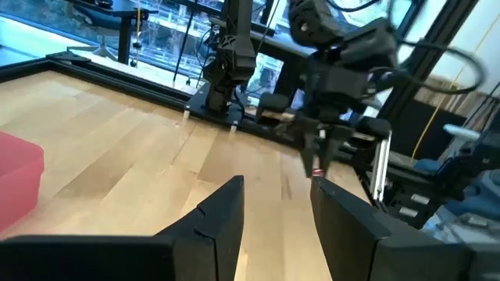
**Question:** Gripper needs to go left or right to reach the pink tray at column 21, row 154?
**Answer:** left

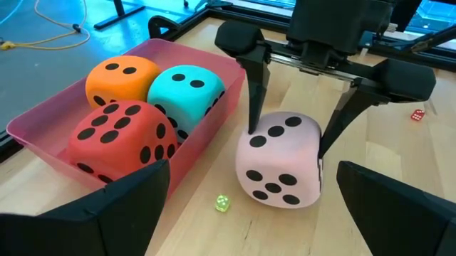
**Question:** Gripper needs to go left or right to reach the tiny green die at column 222, row 203?
**Answer:** left

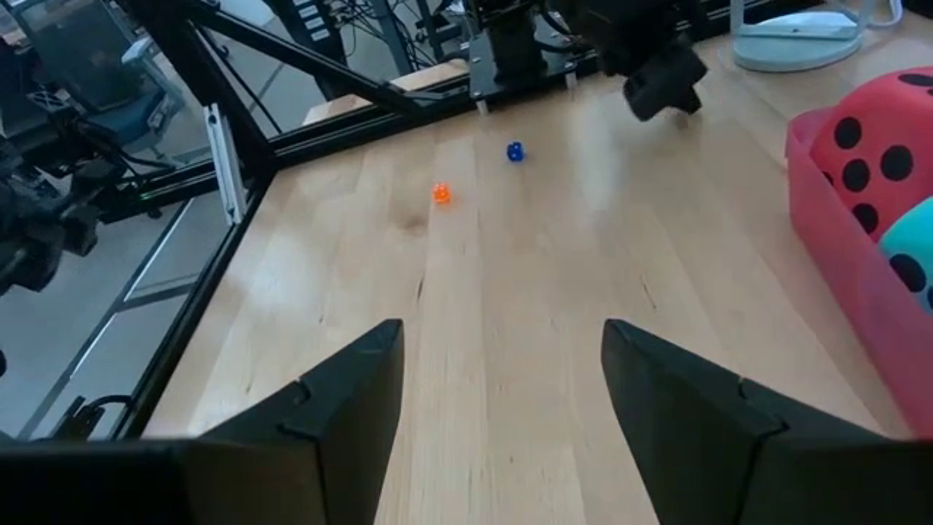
**Question:** Gripper needs to go left or right to reach the small orange cube?
**Answer:** left

